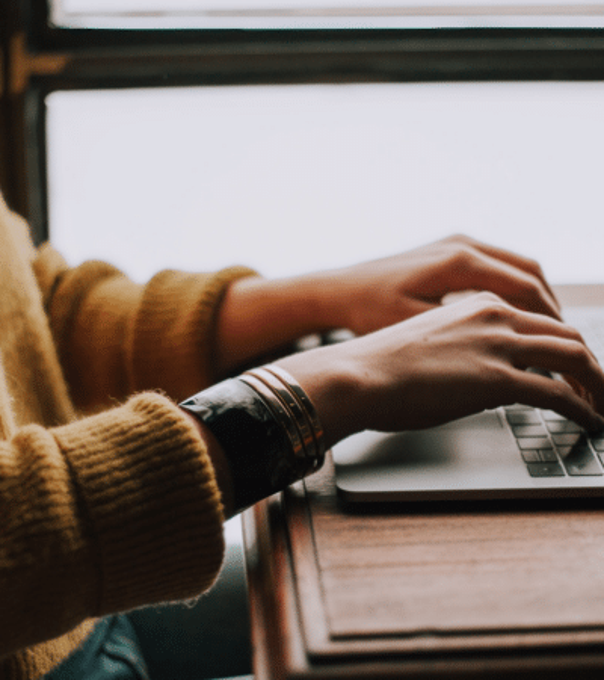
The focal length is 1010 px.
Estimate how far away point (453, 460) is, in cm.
59.2
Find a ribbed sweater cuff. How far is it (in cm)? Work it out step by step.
Location: (147, 502)
Opposite edges: (124, 405), (171, 599)
Size in the image = sqrt((171 - 124)**2 + (599 - 405)**2) = 200 px
Physical size ~ 10.6 cm
Distance = focal length * physical size / size in the image = 1010 * 10.6 / 200 = 53.5 cm
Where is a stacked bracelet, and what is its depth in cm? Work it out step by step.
Location: (261, 431)
Opposite edges: (233, 378), (292, 482)
Size in the image = sqrt((292 - 233)**2 + (482 - 378)**2) = 120 px
Physical size ~ 6.8 cm
Distance = focal length * physical size / size in the image = 1010 * 6.8 / 120 = 57.2 cm
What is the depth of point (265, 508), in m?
0.580
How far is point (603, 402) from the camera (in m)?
0.642
